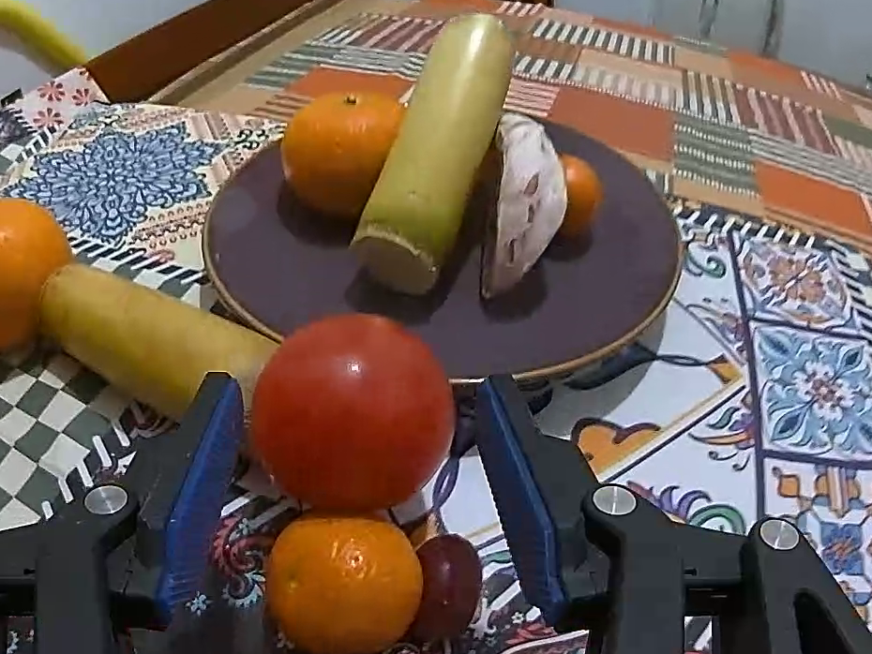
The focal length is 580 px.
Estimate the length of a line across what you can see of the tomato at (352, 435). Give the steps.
Real size ~ 4.5 cm
Endpoints: (352, 315), (352, 511)
Apparent size = 511 - 315 = 196 px
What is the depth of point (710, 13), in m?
1.357
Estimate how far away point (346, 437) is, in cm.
11.7
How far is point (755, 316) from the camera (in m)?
0.204
